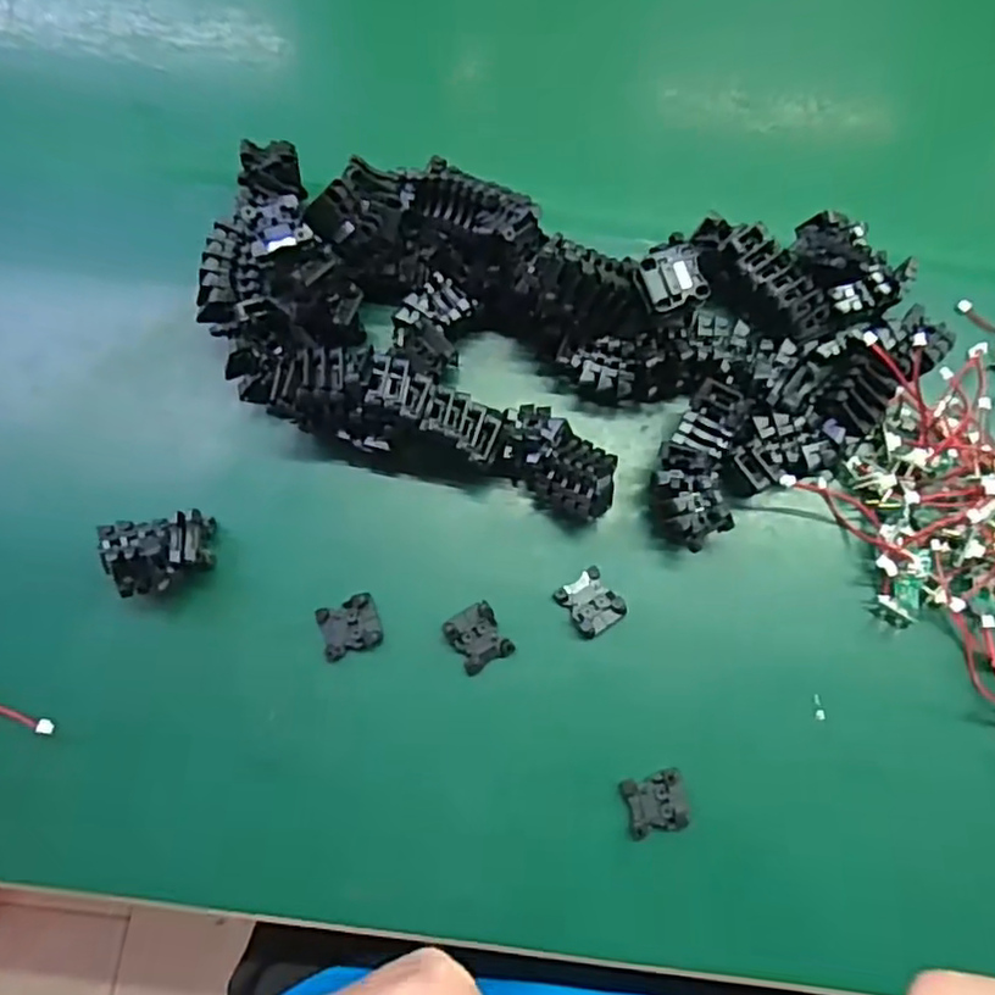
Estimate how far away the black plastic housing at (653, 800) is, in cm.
28.3
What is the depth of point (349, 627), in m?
0.288
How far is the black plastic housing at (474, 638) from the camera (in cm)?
29.4
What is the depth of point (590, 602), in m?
0.293
